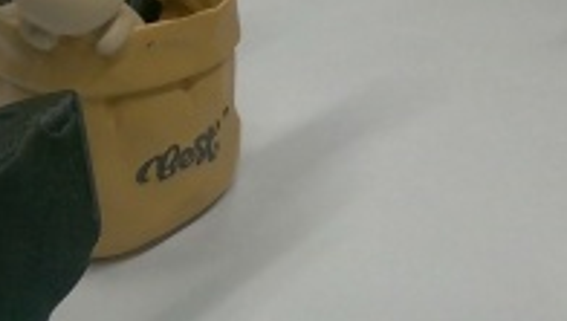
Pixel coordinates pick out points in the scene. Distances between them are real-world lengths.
line length the spot at pixel (157, 140) to the spot at pixel (374, 174) ... 9.4 centimetres
camera depth of the spot at pixel (296, 177) ... 24.5 centimetres
the spot at pixel (305, 15) distance to camera ... 38.4 centimetres
spatial distance the spot at pixel (296, 177) to the spot at pixel (305, 15) ... 16.9 centimetres
